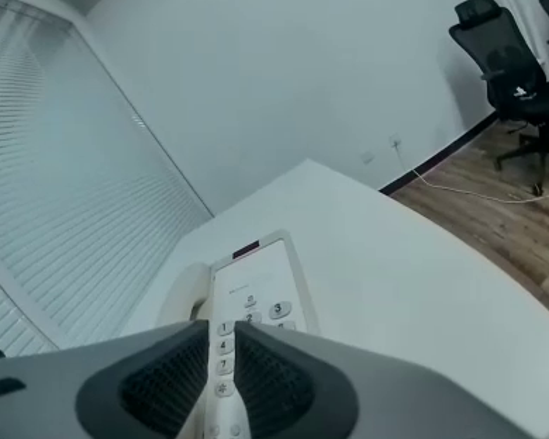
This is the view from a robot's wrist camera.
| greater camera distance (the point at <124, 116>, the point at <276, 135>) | the point at <276, 135> |
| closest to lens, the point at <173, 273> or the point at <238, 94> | the point at <173, 273> |
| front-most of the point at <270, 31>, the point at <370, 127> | the point at <270, 31> |
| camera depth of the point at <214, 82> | 111 centimeters |
